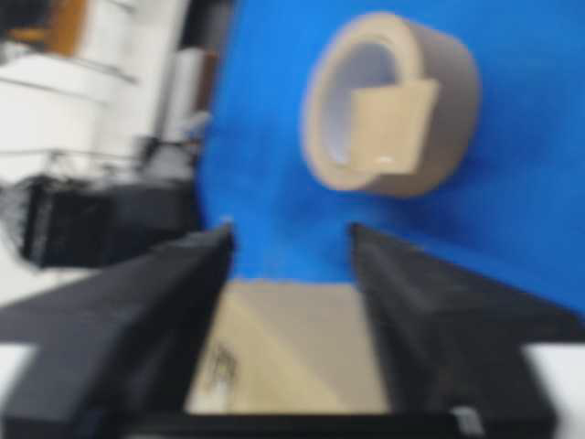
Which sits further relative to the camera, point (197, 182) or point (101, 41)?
point (101, 41)

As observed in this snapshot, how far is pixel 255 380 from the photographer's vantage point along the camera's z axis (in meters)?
0.271

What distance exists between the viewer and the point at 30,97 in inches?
150.21

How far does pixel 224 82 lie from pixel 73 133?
3.618 m

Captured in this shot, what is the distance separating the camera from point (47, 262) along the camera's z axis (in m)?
0.566

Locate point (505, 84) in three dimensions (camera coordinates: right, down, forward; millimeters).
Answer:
(116, -68, 301)

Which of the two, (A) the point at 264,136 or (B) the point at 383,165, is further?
(A) the point at 264,136

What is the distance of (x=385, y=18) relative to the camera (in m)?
0.311

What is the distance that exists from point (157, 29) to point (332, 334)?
3139mm

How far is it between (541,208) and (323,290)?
0.428 ft

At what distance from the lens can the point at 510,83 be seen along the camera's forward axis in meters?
0.299

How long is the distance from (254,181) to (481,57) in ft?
0.807

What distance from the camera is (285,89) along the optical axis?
49.0 centimetres

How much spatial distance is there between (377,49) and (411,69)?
0.185ft

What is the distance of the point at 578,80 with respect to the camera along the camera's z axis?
26.7 cm

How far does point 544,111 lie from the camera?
0.920ft

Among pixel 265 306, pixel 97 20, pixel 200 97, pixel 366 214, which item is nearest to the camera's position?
pixel 265 306

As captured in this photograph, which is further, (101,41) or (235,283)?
(101,41)

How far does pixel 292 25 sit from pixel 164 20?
2.790 meters

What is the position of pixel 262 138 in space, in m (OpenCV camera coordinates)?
(-0.017, -0.068, 0.513)

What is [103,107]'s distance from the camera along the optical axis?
3.999m

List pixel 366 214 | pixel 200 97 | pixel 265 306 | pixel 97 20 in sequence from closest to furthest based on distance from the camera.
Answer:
1. pixel 265 306
2. pixel 366 214
3. pixel 200 97
4. pixel 97 20

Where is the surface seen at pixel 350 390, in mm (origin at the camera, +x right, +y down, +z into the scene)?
(27, 69, 230)
